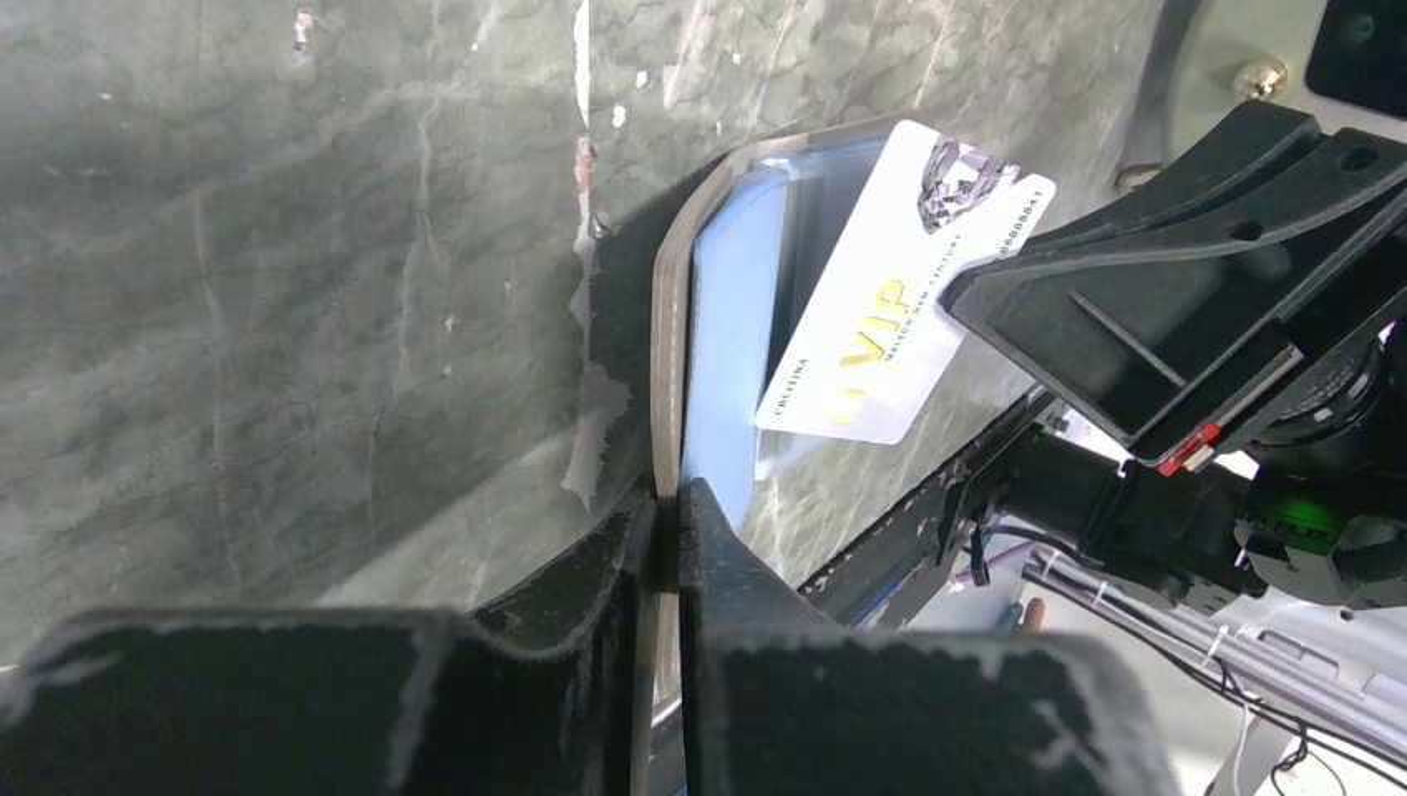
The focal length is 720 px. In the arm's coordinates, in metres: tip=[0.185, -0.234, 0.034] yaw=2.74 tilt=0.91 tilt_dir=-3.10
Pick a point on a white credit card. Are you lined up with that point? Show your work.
White credit card: at (949, 206)
Going straight down, the gripper lands at: (576, 432)
Error right in the picture ≈ 0.090 m
Error up in the picture ≈ 0.041 m
Picture right, in the arm's axes = (cos(yaw), sin(yaw)) = (cos(2.74), sin(2.74)) = (-0.920, 0.391)
Picture up, in the arm's axes = (-sin(yaw), cos(yaw)) = (-0.391, -0.920)
Move = error right × picture right + error up × picture up = 0.090 × (-0.920, 0.391) + 0.041 × (-0.391, -0.920) = (-0.099, -0.003) m
New position = tip + move = (0.185, -0.234) + (-0.099, -0.003) = (0.086, -0.237) m
Length of the move = √((-0.099)² + (-0.003)²) = 0.099 m
Lined up (within 0.02 m)? 0.099 ≥ 0.02, so no
